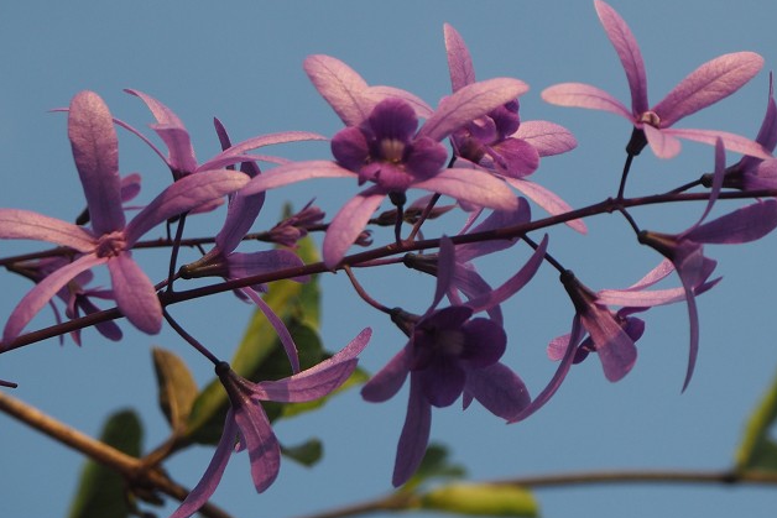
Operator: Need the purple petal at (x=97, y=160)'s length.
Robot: 0.7 inches
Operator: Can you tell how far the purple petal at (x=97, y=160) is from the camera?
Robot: 5.8 inches
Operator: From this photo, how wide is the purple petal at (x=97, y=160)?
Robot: 0.2 inches
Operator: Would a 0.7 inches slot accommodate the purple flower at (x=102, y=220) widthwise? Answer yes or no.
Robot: no
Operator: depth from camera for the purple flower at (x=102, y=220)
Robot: 5.9 inches
